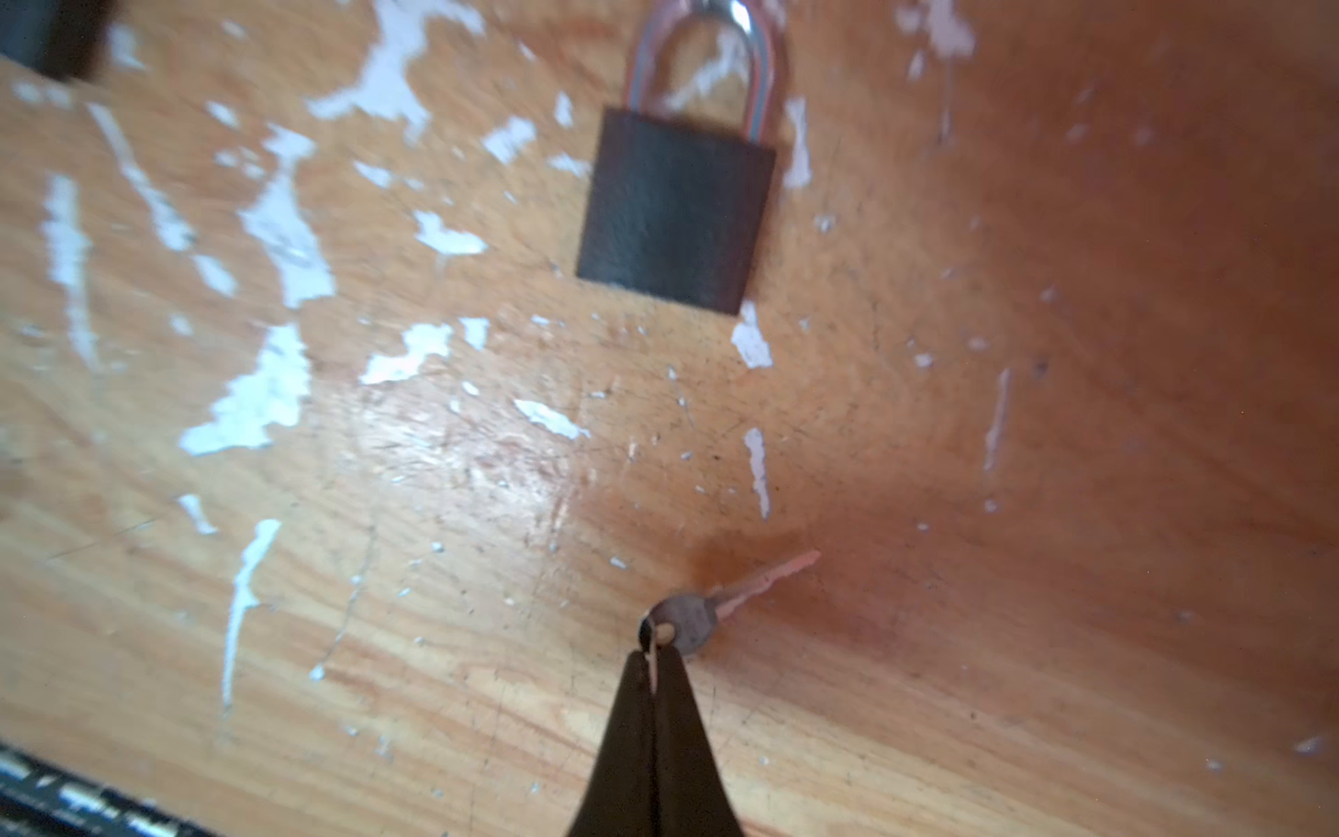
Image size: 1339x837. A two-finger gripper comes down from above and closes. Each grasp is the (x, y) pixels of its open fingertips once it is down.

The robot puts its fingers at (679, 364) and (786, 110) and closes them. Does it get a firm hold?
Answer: Yes

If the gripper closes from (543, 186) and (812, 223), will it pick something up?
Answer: Yes

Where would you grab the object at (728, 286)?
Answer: [[538, 190], [810, 255]]

